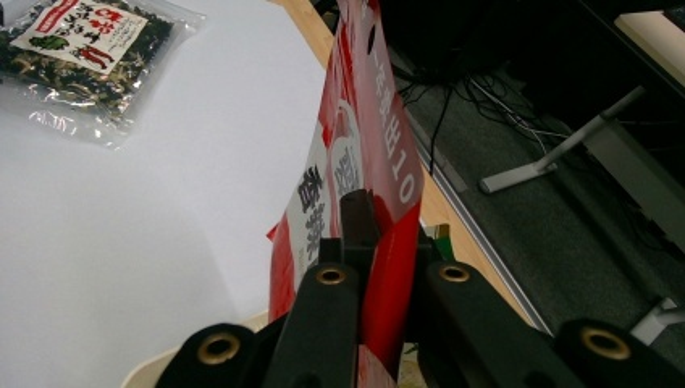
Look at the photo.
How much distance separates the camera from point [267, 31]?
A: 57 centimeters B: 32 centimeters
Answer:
A
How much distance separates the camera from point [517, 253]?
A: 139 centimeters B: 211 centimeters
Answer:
A
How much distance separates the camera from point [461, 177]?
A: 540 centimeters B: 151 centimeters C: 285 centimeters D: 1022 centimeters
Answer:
B
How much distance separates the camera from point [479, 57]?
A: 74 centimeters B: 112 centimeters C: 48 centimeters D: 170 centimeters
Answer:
D
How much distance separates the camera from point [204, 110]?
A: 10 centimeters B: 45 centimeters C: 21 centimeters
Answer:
B
